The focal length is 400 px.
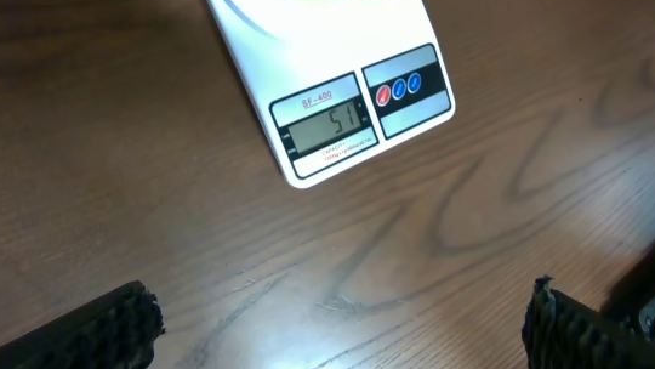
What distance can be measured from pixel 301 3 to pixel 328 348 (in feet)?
0.774

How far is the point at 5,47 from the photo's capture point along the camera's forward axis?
0.748 ft

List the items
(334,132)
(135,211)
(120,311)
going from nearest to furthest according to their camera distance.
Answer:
(120,311), (135,211), (334,132)

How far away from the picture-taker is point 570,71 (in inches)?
14.95

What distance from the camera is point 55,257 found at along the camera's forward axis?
234mm

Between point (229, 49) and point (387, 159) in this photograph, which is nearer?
point (229, 49)

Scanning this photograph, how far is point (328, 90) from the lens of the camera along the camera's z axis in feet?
0.886

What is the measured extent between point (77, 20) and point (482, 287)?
0.355 meters

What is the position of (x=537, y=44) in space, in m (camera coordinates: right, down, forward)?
(0.204, -0.136, 0.366)

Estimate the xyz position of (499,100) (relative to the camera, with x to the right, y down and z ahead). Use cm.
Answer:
(15.6, -7.7, 34.8)

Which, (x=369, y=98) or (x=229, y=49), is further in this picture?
(x=369, y=98)

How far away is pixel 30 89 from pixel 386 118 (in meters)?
0.222

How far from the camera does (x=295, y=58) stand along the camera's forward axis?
0.261 metres

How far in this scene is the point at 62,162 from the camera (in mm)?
236

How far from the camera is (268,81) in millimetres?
255

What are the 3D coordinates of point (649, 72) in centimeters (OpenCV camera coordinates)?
(36.7, -12.8, 42.3)

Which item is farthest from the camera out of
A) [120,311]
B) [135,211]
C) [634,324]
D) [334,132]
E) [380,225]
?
[634,324]

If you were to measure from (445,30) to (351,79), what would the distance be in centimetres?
11.7

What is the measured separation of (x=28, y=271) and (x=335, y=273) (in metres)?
0.186

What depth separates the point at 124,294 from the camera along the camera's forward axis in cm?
8.9

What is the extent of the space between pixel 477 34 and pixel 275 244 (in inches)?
9.93

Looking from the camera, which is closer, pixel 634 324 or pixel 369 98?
pixel 369 98

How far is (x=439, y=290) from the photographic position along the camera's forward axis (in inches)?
12.68
